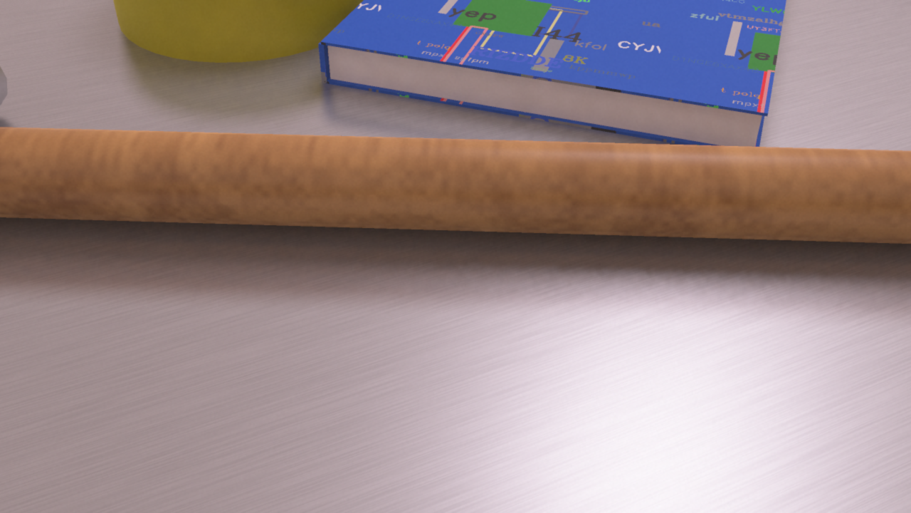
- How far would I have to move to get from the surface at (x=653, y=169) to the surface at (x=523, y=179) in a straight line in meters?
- 0.034 m
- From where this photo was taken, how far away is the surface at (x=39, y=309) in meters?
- 0.235 m
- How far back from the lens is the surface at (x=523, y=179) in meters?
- 0.243 m
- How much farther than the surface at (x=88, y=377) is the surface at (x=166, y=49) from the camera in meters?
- 0.127 m
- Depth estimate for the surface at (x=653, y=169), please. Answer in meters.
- 0.243 m
